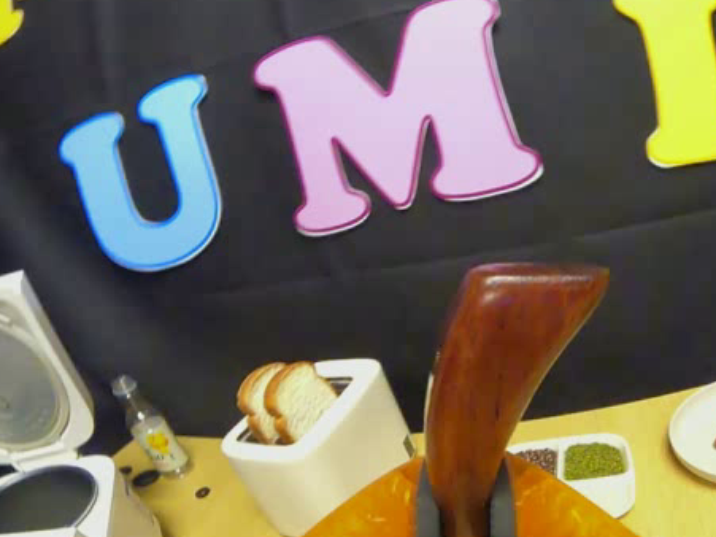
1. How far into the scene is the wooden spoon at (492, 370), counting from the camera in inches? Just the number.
3.7
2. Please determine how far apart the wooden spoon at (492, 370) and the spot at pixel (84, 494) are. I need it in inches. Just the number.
20.2
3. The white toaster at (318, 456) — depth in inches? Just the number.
17.6
